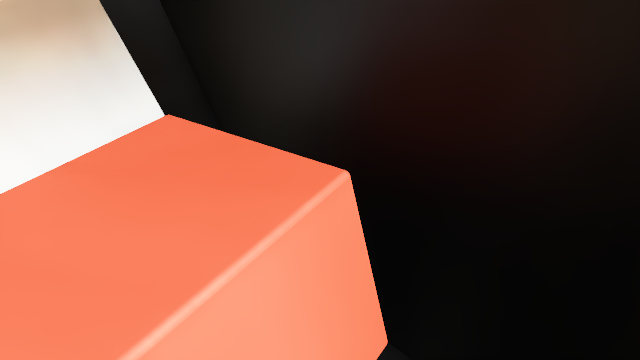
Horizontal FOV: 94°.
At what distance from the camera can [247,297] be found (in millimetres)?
63

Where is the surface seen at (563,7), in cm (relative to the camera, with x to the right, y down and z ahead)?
(7.5, -5.3, 9.2)

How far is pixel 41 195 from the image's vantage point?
113mm

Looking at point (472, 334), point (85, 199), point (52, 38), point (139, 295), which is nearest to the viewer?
point (139, 295)

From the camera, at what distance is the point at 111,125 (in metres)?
0.189

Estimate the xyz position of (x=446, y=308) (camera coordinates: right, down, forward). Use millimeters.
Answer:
(97, 98, 230)

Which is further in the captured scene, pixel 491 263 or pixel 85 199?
pixel 491 263

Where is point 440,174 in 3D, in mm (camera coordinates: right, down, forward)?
(65, -3, 162)

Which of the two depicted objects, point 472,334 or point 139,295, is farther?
point 472,334

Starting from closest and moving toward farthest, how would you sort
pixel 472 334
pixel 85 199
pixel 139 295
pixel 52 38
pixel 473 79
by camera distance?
pixel 139 295
pixel 85 199
pixel 473 79
pixel 52 38
pixel 472 334

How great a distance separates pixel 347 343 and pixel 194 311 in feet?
0.208

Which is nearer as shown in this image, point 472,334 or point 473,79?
point 473,79

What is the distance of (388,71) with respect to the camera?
14.8cm

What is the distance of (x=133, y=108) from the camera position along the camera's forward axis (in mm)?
195

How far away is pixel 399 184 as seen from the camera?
189mm

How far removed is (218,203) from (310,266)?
0.095 ft

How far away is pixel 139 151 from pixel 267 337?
97 millimetres

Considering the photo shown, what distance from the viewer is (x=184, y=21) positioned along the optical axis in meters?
0.263

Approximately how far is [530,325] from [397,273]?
95 millimetres

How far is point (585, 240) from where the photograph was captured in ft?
0.419

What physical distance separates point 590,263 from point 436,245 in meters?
0.078

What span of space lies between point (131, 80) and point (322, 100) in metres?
0.121

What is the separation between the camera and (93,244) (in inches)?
3.06
